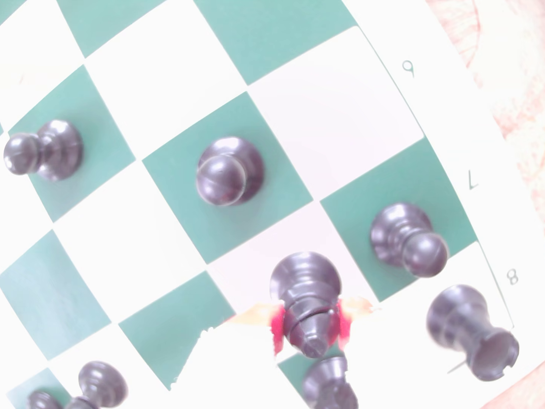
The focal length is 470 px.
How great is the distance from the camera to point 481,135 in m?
0.127

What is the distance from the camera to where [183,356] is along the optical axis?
137 millimetres

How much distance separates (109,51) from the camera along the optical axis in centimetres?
12.4

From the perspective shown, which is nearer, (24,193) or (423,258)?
(423,258)

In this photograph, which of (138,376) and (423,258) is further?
(138,376)

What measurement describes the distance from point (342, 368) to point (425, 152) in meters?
0.069

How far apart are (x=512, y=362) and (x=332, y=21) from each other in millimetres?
107

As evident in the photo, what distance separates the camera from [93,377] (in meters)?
0.131

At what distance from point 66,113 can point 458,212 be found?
12.3cm

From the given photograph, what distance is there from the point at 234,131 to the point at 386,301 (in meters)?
0.067

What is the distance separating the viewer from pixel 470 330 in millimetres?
111

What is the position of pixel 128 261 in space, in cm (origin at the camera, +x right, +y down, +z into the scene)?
(-4.3, 1.7, 13.3)

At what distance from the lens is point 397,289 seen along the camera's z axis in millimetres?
134

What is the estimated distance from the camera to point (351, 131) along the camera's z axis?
0.418ft

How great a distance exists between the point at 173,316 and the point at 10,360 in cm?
7.5

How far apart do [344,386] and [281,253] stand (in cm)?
4.3

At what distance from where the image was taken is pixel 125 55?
0.408 feet

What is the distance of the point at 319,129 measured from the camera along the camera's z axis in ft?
0.418

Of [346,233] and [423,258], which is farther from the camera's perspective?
[346,233]

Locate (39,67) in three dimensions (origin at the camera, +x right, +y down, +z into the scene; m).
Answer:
(-0.075, -0.044, 0.124)

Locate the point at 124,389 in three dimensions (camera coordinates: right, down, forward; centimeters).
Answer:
(-5.0, 6.1, 13.8)
